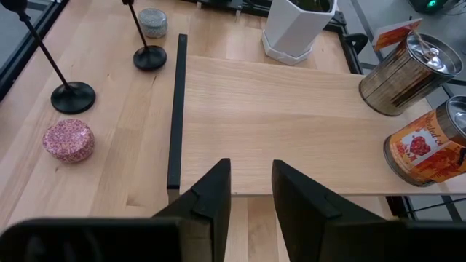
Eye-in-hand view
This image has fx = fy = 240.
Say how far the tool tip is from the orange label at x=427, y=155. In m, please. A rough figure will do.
0.25 m.
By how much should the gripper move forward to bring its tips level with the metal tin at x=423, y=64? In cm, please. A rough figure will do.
20 cm.
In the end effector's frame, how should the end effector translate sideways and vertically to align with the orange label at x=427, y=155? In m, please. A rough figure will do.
Go 0.20 m right and 0.06 m down.
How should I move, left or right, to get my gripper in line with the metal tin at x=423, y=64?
Right, that's it.
